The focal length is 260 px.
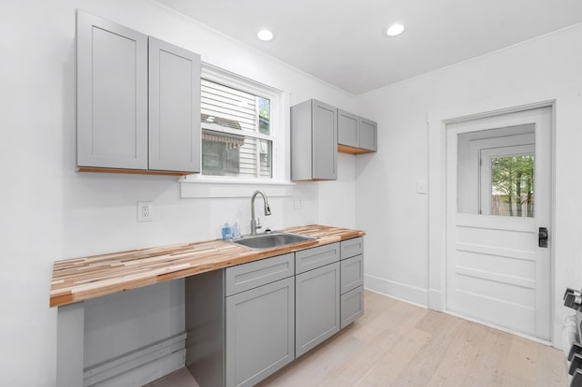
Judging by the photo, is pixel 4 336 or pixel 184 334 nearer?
pixel 4 336

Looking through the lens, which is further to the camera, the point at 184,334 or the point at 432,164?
the point at 432,164

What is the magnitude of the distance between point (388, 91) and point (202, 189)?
2547mm

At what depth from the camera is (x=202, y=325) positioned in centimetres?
170

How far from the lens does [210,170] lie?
2180 mm

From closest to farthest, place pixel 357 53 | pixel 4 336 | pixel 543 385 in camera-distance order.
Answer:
pixel 4 336 < pixel 543 385 < pixel 357 53

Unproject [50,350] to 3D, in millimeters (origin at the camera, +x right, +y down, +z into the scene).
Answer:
(-1349, 878, 1459)

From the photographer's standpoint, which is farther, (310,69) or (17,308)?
(310,69)

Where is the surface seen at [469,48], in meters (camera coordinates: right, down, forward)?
(1.63, -1.33, 2.40)

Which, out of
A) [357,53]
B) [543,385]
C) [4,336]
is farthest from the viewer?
[357,53]

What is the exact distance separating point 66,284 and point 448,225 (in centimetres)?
318

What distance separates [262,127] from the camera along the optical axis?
258 cm

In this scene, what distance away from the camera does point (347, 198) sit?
347 centimetres

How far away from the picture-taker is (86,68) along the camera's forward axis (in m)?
1.35

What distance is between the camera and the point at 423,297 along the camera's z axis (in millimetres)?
2923

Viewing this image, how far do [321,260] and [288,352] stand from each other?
0.69 m

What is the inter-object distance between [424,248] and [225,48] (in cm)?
285

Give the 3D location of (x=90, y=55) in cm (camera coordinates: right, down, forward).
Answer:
(-104, -72, 136)

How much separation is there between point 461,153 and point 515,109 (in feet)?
1.84

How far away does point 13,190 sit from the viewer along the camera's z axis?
137cm

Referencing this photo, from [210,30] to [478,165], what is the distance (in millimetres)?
2813

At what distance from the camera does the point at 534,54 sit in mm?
2262

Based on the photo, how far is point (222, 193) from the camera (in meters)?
2.16
